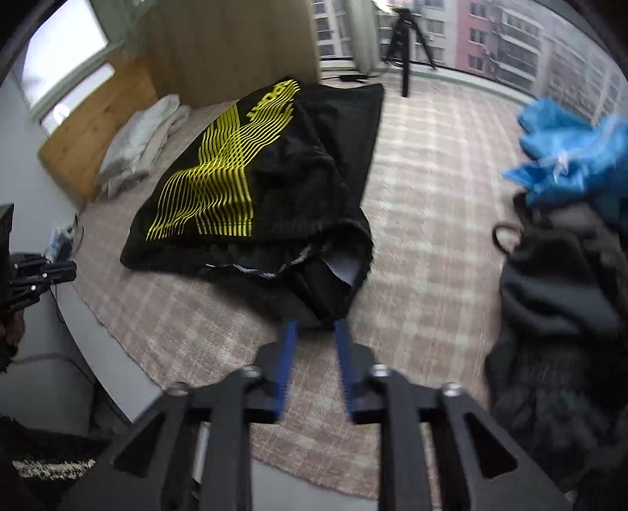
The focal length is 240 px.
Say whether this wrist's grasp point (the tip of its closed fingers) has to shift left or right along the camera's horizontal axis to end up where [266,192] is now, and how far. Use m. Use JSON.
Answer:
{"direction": "left", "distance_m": 0.054}

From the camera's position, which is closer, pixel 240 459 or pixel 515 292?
pixel 240 459

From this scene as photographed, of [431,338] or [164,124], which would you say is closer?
[431,338]

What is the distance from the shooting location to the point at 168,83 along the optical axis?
1.370ft

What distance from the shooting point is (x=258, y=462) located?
0.144 m

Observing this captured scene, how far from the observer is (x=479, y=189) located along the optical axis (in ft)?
0.720

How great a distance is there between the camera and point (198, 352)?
0.668 feet

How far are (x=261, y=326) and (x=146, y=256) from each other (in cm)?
20.4

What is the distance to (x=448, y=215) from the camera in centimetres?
21.2

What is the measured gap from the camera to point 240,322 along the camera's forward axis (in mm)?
207

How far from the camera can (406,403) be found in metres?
0.059

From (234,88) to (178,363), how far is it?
1.733 ft

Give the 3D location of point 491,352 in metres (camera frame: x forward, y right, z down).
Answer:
(0.141, 0.139, 0.069)

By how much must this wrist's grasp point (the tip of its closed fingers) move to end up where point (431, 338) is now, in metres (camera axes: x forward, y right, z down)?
(0.037, 0.091, 0.022)

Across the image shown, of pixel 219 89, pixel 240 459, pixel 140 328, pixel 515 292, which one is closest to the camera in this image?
pixel 240 459

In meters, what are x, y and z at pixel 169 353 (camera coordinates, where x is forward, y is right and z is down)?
(0.209, -0.151, 0.094)

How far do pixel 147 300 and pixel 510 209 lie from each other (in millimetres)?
439

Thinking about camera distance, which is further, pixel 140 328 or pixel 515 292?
pixel 140 328

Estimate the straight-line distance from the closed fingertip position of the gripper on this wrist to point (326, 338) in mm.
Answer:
60

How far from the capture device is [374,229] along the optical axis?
0.224 metres

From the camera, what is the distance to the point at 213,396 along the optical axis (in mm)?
66

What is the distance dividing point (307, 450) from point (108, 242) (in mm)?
473

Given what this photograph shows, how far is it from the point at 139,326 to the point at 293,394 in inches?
8.22

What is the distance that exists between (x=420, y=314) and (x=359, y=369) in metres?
0.119

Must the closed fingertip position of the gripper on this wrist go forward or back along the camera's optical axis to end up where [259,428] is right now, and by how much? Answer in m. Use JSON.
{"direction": "forward", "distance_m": 0.030}

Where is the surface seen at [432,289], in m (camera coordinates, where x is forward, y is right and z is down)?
(0.183, 0.099, 0.022)

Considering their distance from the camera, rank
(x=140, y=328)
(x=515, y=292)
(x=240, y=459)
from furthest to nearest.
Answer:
(x=140, y=328)
(x=515, y=292)
(x=240, y=459)
